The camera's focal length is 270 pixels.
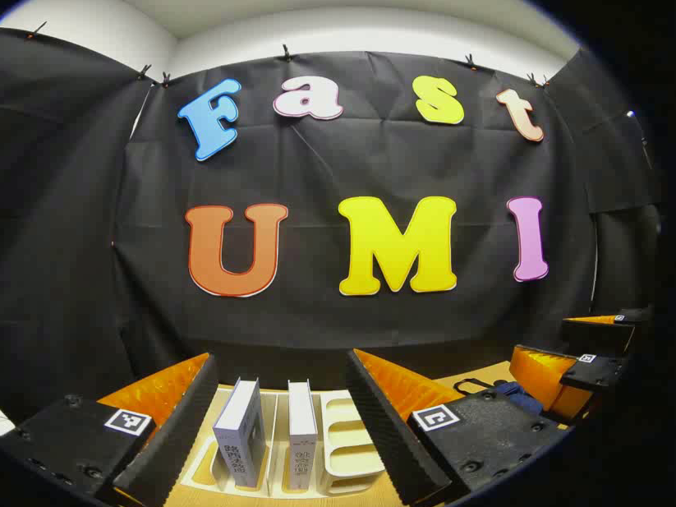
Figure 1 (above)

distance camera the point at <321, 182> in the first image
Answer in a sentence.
The depth of the point at <321, 182> in the first image is 66.0 cm.
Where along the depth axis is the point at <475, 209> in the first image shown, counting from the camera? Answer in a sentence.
Looking through the camera, the point at <475, 209> in the first image shown is about 67.9 cm away.
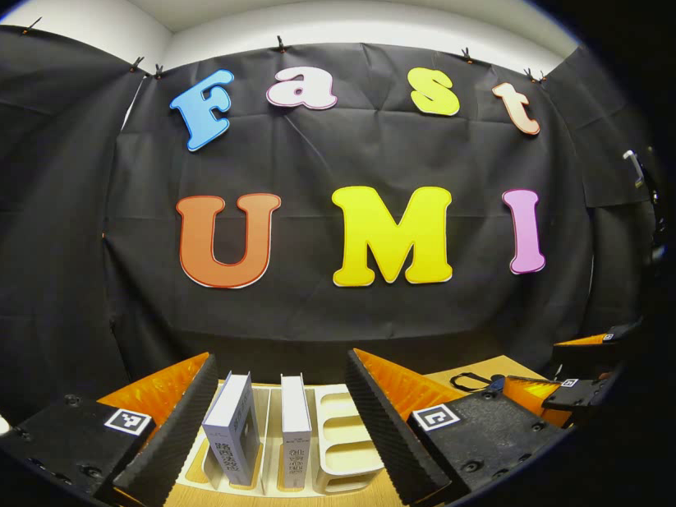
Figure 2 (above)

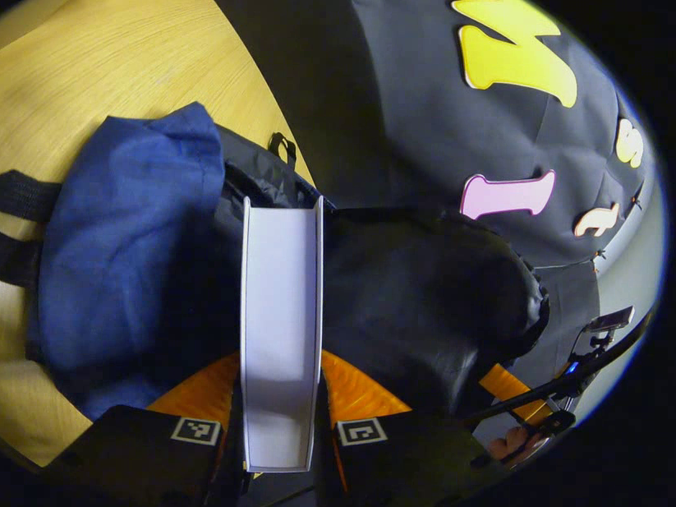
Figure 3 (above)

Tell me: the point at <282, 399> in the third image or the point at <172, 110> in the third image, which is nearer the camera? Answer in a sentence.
Of the point at <282, 399> in the third image and the point at <172, 110> in the third image, nearest the camera position is the point at <282, 399> in the third image.
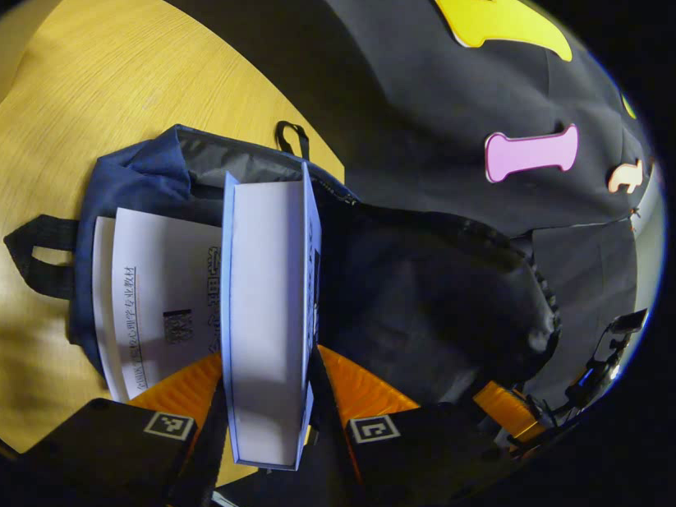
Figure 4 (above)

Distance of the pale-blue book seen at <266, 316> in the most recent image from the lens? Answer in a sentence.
From where the picture was taken, the pale-blue book seen at <266, 316> in the most recent image is about 10.3 cm away.
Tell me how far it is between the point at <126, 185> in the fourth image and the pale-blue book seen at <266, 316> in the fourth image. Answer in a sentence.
The vector from the point at <126, 185> in the fourth image to the pale-blue book seen at <266, 316> in the fourth image has a length of 14.3 cm.
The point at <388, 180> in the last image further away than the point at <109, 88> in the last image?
Yes
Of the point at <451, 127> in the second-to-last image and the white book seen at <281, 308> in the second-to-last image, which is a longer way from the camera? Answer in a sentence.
Seen from the camera, of the point at <451, 127> in the second-to-last image and the white book seen at <281, 308> in the second-to-last image the further one is the point at <451, 127> in the second-to-last image.
